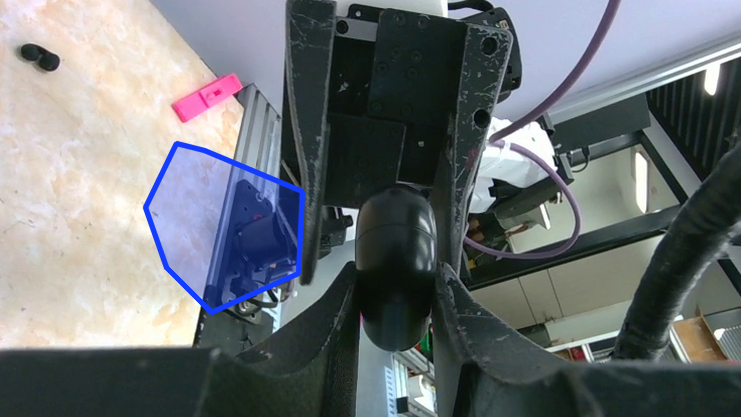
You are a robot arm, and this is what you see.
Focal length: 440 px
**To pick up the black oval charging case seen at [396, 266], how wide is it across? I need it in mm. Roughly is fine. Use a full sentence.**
Edge to edge, the black oval charging case seen at [396, 266] spans 22 mm.

